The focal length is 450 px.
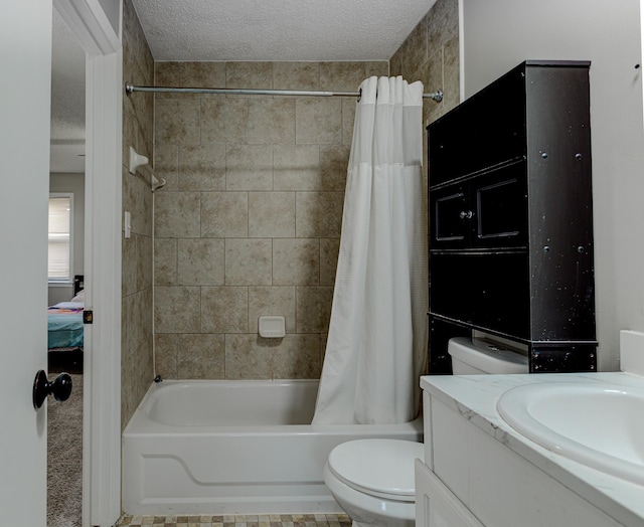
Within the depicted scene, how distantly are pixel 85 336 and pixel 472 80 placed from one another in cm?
196

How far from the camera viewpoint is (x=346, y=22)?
246 centimetres

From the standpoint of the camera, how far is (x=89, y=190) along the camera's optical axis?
189 centimetres

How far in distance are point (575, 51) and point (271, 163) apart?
1.92 m

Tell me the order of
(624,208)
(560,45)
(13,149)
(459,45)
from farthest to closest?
(459,45) > (560,45) > (624,208) > (13,149)

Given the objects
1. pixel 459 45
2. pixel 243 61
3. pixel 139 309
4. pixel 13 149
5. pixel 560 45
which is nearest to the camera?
pixel 13 149

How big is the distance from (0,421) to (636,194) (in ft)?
4.68

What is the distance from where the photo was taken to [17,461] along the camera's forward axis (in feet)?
2.48

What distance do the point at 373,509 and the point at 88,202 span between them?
5.25 feet

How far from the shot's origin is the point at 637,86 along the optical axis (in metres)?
1.13

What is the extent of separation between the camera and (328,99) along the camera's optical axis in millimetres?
2941

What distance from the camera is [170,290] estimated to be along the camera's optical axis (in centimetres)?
290

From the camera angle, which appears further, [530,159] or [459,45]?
[459,45]

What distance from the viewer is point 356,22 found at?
8.07 ft

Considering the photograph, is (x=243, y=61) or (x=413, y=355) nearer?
(x=413, y=355)

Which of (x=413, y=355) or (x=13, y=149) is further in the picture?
(x=413, y=355)

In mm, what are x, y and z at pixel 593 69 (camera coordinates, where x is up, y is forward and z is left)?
(542, 1264, -759)

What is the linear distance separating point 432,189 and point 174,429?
158 cm

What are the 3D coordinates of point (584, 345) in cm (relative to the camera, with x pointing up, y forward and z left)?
(-23, 124, -72)

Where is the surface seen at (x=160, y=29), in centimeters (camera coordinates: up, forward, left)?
(129, 250, 89)

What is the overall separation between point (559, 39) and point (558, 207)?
1.86 ft

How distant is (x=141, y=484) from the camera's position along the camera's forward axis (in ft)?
6.73

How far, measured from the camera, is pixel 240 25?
8.09 ft
